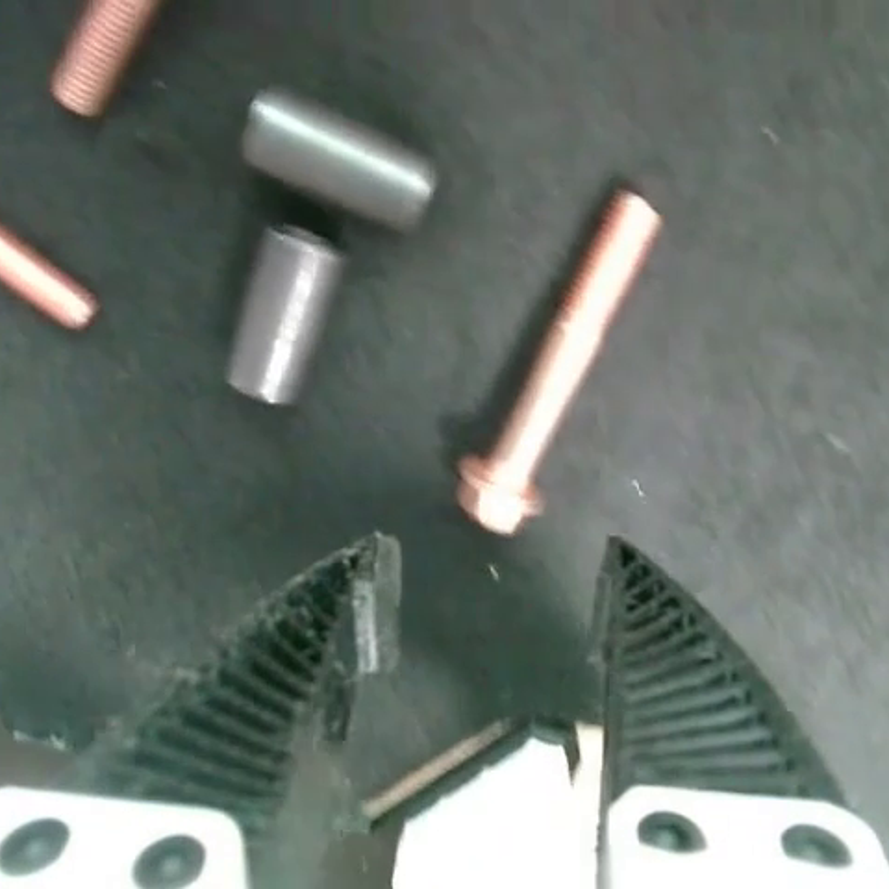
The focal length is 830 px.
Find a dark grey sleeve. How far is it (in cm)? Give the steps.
Location: (284, 313)
Edge pixels: (254, 397), (309, 233)
Size in the image = √((309 − 254)² + (397 − 233)²) = 173 px
Actual size ≈ 3.6 cm
Distance = focal length × actual size ÷ size in the image = 830 × 3.6 ÷ 173 = 17.3 cm
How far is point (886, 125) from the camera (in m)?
0.164
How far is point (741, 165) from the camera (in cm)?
16.8
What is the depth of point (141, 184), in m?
0.174
